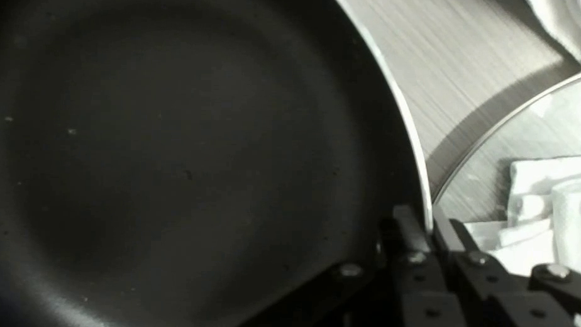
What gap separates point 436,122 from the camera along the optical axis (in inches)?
9.16

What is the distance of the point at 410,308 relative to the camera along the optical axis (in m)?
0.10

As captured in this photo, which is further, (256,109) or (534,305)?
(256,109)

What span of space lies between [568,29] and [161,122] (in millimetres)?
201

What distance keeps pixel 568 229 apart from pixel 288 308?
172 mm

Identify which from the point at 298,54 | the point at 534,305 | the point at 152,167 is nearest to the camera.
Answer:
the point at 534,305

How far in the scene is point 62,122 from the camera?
25.4 centimetres

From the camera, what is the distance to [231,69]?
234mm

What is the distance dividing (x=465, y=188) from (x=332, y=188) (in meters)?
0.07

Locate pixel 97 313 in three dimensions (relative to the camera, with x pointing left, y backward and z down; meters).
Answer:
(0.104, -0.257, 0.082)

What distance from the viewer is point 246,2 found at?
21.6 centimetres

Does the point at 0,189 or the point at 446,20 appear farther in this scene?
the point at 0,189

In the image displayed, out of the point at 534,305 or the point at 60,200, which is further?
the point at 60,200

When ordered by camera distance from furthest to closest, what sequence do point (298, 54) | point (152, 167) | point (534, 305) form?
point (152, 167) > point (298, 54) > point (534, 305)

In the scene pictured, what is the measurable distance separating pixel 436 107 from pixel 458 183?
0.04 m

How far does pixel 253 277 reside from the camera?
0.809 ft

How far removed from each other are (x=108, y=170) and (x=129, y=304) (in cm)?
7.4

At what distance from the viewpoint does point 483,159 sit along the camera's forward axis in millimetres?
231

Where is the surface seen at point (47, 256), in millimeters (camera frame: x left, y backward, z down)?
(131, -261, 51)

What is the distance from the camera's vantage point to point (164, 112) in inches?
9.69

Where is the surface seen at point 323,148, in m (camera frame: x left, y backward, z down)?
(-0.016, -0.226, -0.007)

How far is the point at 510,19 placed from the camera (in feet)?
0.70

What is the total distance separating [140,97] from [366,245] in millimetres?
137
